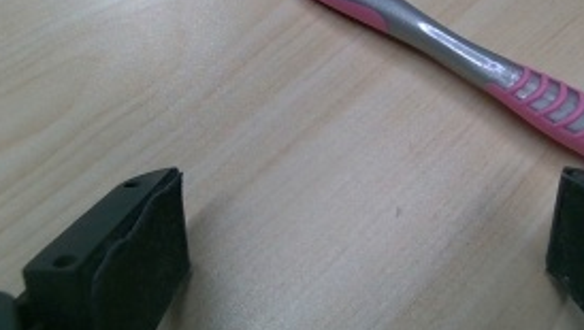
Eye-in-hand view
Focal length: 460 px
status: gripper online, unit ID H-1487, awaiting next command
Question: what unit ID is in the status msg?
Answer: H-1487

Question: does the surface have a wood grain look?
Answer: yes, light wood grain

Question: Next, the distance between the spot at pixel (423, 182) and the toothbrush located at (510, 77).
Answer: approximately 1.3 inches

Question: What's the range from the camera to the toothbrush located at (510, 77)?
Answer: approximately 4.3 inches

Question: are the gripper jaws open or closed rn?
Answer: open

Question: Does the spot at pixel (280, 103) fall at a range of less than 3 inches from the camera? Write 1 for yes and 0 for no.
Answer: 0

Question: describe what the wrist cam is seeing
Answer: A pink and grey handle, likely a toothbrush, lies on a light wood-grain surface, with two black gripper fingers at the left and right edges.

